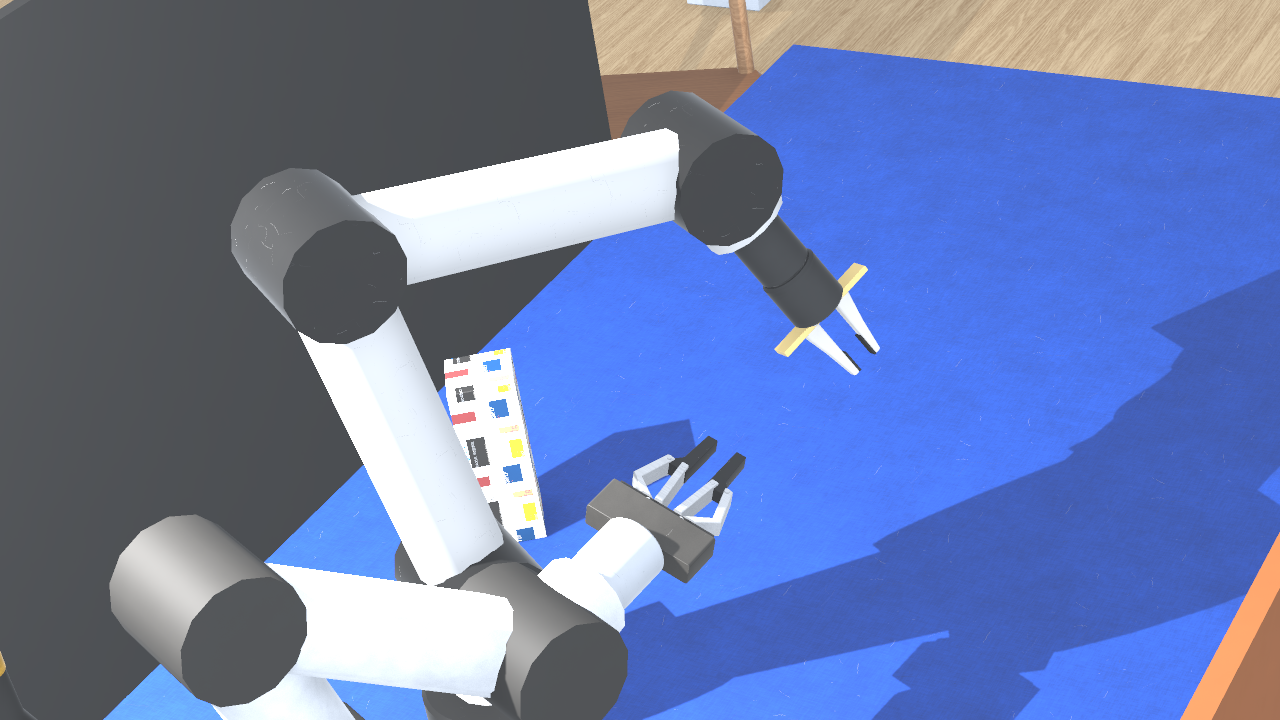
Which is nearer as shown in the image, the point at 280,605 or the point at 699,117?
the point at 280,605

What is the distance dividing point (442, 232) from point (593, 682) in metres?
0.38

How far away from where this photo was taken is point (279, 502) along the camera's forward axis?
3003 millimetres

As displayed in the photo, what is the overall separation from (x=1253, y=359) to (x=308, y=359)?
117.1 centimetres

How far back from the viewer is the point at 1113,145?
2.92m

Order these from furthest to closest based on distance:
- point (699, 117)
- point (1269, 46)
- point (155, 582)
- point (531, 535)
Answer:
point (1269, 46), point (531, 535), point (699, 117), point (155, 582)

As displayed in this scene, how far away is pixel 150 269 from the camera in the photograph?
2.72m

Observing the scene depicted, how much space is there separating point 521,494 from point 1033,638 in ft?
1.74

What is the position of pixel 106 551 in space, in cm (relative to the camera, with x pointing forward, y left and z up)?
(273.8, 60.8, -21.8)

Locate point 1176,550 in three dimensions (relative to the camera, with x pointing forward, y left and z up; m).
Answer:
(2.249, -0.503, -0.178)

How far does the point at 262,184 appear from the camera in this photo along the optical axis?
1918 mm

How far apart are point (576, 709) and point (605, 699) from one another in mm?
28

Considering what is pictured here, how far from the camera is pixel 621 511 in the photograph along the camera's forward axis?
2.00m

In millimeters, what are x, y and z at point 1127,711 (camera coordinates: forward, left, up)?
(2076, -421, -304)

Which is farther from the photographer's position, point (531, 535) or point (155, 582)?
point (531, 535)

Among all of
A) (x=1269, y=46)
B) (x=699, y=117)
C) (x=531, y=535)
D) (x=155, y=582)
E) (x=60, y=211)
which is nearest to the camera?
(x=155, y=582)

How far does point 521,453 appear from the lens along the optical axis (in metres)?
2.35

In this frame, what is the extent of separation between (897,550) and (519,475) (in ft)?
1.24

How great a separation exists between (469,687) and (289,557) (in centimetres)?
63.9

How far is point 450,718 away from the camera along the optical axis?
2145 millimetres

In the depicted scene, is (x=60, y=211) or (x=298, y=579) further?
(x=60, y=211)

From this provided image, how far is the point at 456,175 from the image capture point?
77.80 inches

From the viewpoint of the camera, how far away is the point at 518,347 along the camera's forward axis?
2.72 m
